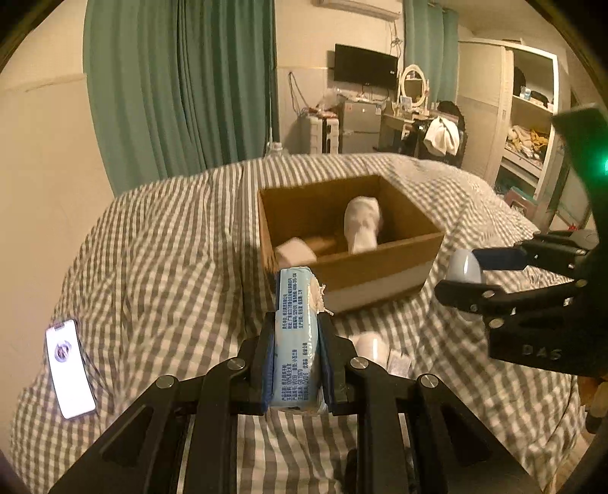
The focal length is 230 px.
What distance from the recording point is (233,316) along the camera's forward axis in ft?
0.888

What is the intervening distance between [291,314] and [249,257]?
0.283m

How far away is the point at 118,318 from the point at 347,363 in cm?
33.5

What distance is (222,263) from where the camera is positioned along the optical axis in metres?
0.355

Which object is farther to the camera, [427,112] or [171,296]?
[427,112]

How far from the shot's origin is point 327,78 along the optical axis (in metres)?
1.809

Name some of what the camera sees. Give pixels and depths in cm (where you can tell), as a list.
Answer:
- white roll [294, 254]: 28.2 cm
- small checked packet [399, 363]
- lit smartphone [70, 374]
- grey-and-white checked bedspread [160, 266]: 29.3 cm
- pale blue plastic-wrapped tissue pack [296, 334]: 10.0 cm

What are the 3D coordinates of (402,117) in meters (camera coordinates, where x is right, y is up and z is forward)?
(1.011, 1.357, 1.836)

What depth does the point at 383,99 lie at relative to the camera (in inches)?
78.86

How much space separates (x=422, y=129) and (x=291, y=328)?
1758 millimetres

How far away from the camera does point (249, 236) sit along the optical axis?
0.416m

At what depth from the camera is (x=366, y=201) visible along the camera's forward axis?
1.144ft

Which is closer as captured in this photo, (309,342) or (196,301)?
(309,342)

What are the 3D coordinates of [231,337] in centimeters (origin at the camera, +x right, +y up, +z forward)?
(-7.5, -9.1, 24.2)

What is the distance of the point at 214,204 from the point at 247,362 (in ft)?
1.538

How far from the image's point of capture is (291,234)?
40.3 cm

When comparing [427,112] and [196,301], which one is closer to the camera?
[196,301]

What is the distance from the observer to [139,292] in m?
0.256
